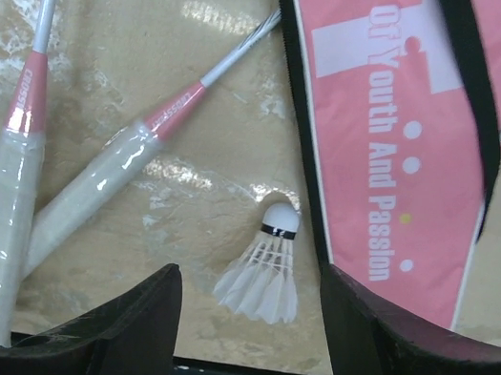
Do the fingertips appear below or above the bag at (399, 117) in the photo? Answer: below
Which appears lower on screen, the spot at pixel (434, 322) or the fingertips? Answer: the spot at pixel (434, 322)
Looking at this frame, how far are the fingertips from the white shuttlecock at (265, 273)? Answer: ~11.5 cm
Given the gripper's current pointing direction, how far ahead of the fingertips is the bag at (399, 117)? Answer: ~13.8 cm
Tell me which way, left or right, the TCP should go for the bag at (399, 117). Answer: right
